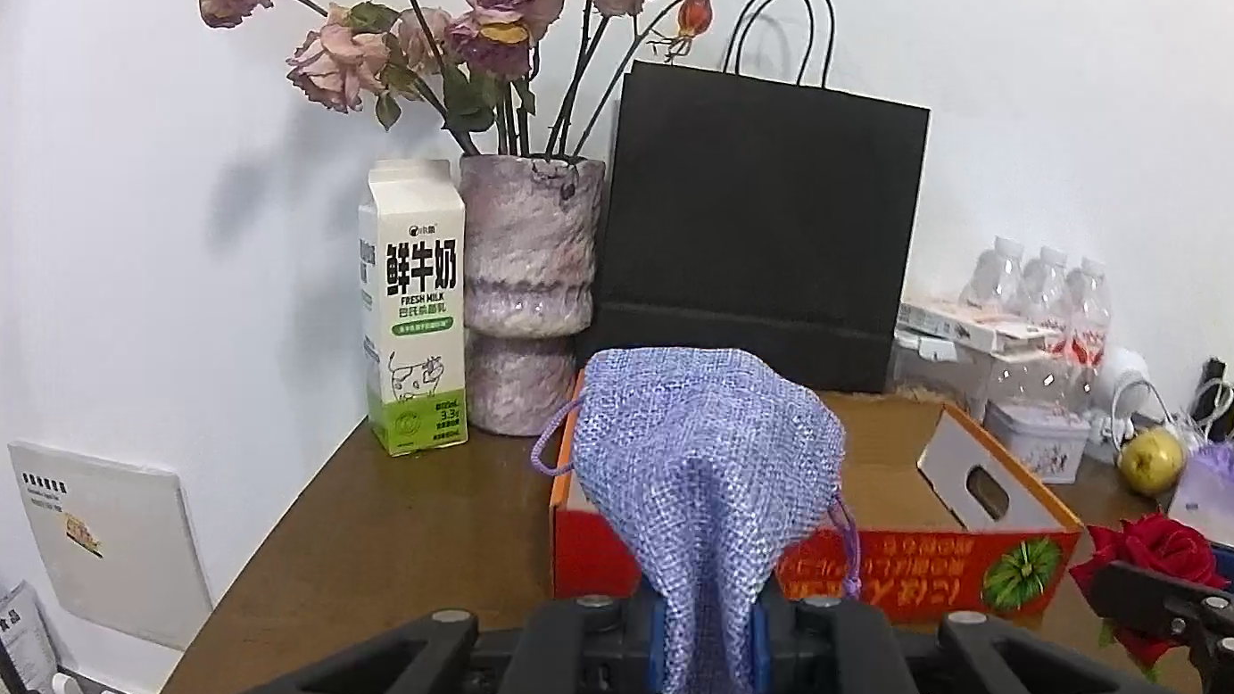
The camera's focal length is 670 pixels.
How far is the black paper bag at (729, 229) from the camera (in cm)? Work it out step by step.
Actual size ≈ 25.3 cm
Endpoints: (604, 209), (905, 257)
Size in pixels = √((905 − 604)² + (257 − 209)²) = 305 px
Distance = focal length × actual size ÷ size in pixels = 670 × 25.3 ÷ 305 = 55.6 cm
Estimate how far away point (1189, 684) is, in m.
0.33
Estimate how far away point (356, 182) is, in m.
0.58
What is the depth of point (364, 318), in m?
0.48
